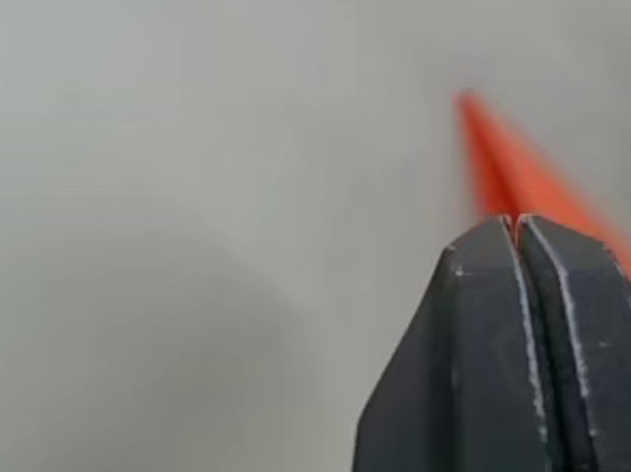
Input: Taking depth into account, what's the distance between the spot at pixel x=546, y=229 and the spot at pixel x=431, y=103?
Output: Looks like 0.090 metres.
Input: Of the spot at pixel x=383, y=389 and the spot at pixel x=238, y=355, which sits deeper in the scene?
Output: The farther one is the spot at pixel x=238, y=355.
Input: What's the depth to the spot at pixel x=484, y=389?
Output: 0.063 metres, roughly.
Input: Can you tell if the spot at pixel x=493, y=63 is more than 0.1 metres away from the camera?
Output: yes
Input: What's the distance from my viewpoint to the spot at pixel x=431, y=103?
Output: Looks like 0.165 metres.
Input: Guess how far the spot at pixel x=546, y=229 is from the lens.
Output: It's 0.079 metres away.
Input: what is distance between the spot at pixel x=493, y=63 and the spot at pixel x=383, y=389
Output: Close to 0.127 metres.
